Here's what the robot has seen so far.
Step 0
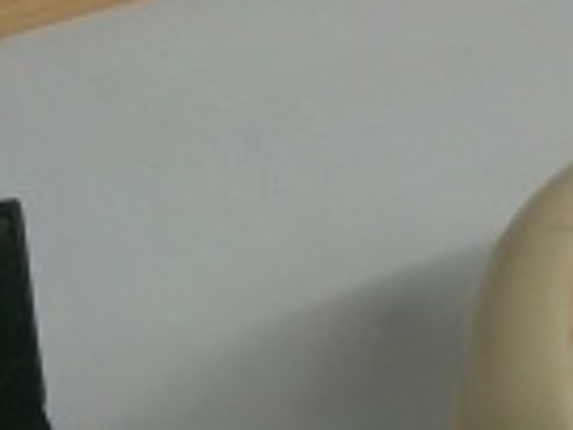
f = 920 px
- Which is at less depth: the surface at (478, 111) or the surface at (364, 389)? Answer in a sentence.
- I'd say the surface at (364, 389).
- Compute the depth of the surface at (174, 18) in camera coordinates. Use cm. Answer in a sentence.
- Its depth is about 30.4 cm.
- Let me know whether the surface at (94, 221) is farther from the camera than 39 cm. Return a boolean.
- false
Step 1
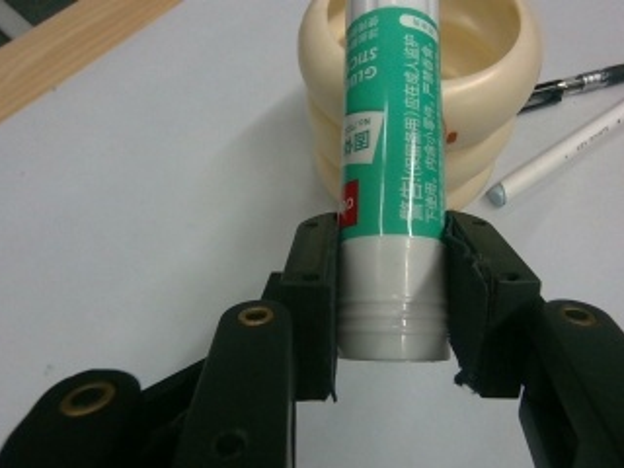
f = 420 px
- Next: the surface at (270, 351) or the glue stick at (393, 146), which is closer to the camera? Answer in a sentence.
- The surface at (270, 351) is closer.
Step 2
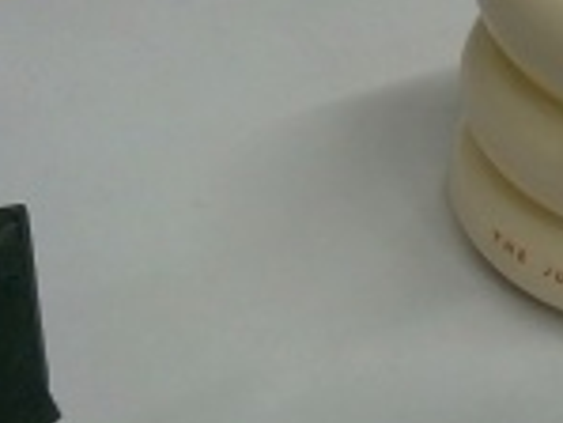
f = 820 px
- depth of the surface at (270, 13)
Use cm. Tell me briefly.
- About 33.4 cm from the camera.
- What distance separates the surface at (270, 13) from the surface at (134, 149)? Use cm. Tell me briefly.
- Straight line: 9.3 cm.
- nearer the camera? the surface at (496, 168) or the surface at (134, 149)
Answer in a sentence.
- The nearer one is the surface at (496, 168).
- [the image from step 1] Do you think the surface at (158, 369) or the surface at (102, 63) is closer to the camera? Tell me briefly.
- Should be the surface at (158, 369).
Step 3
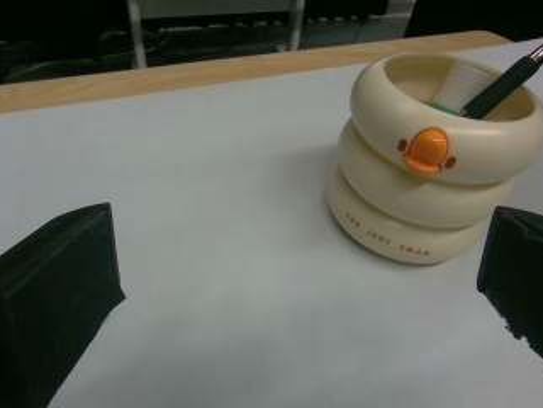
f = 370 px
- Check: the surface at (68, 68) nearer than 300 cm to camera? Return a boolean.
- true
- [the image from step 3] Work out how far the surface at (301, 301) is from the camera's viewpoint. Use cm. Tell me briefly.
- Around 20.6 cm.
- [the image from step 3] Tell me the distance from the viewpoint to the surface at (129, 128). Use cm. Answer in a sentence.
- It's about 30.7 cm away.
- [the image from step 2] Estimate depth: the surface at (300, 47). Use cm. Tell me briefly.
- About 31.6 cm from the camera.
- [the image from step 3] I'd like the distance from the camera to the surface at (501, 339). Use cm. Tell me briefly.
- Somewhere near 20.3 cm.
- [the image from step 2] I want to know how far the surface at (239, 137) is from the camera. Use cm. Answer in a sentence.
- It's 28.0 cm away.
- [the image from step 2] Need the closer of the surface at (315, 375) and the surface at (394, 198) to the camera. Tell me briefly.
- Looks like the surface at (315, 375).
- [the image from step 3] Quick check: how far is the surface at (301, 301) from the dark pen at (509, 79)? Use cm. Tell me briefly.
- Around 16.4 cm.
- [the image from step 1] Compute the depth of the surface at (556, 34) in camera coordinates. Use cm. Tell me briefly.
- 29.1 cm or so.
